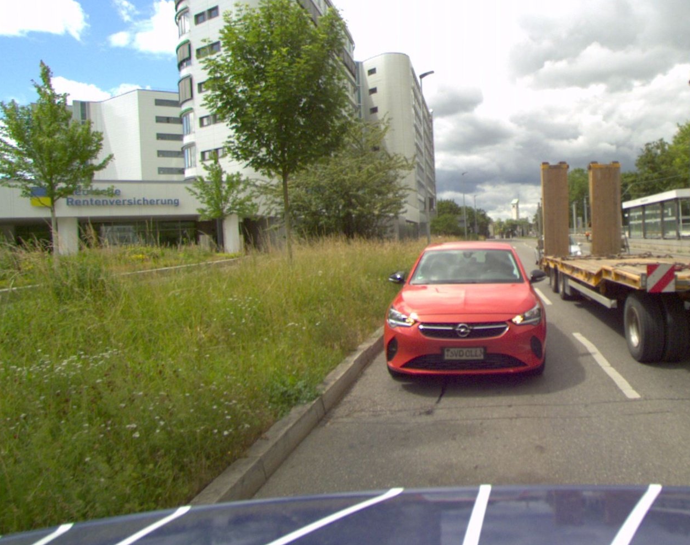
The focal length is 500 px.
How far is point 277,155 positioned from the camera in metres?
12.5

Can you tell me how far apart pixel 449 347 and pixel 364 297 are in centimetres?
412

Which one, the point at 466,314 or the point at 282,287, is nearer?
the point at 466,314

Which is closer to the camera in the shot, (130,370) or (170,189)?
(130,370)

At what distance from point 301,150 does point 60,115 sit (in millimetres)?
11911

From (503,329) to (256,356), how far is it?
2766mm

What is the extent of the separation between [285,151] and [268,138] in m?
1.21

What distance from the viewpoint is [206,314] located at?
6.71m

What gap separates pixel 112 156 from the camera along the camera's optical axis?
1961 centimetres

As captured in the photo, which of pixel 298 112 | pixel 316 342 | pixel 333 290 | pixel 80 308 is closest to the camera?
pixel 316 342

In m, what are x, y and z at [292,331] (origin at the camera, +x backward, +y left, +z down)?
(-6.88, 0.55, 0.74)

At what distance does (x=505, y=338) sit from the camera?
4703 mm

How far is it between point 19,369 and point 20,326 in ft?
4.78

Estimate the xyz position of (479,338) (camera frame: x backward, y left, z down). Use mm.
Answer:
(-4726, -1313, 648)

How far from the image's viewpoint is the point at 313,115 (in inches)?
473

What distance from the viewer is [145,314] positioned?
23.8ft

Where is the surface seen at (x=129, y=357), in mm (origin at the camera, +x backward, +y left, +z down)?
(-6280, 2118, 873)

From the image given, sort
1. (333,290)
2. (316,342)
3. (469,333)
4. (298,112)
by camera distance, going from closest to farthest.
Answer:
(469,333) → (316,342) → (333,290) → (298,112)

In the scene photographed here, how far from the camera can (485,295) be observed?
18.6 feet

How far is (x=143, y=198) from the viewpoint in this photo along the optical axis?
40.0 metres

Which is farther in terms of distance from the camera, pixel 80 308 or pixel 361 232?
pixel 361 232

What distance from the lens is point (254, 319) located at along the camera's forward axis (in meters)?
6.80

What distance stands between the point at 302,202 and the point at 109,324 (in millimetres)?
13481
